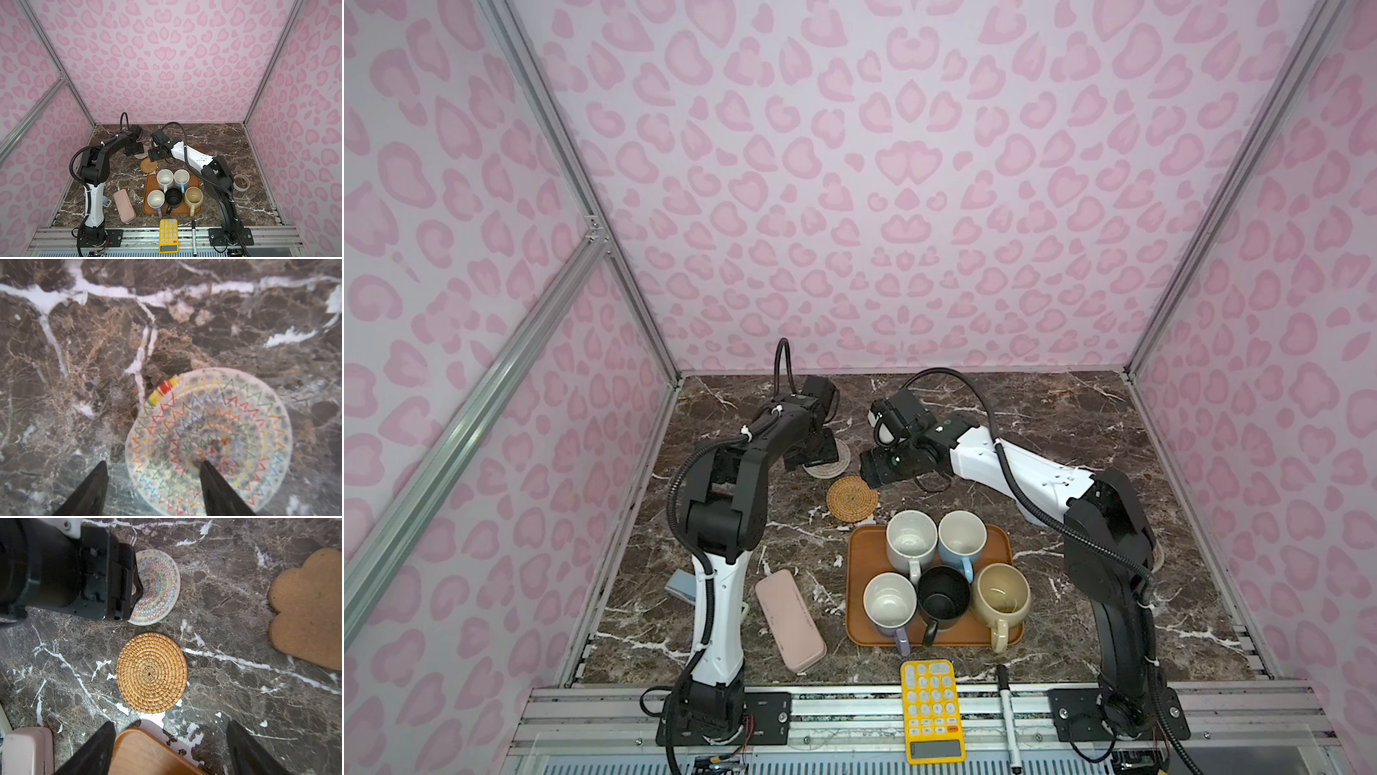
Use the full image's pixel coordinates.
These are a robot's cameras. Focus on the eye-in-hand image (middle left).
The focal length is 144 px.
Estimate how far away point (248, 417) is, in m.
0.09
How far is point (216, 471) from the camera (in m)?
0.08
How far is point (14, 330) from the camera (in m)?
0.09
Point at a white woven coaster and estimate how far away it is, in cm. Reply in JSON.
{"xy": [208, 437], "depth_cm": 9.1}
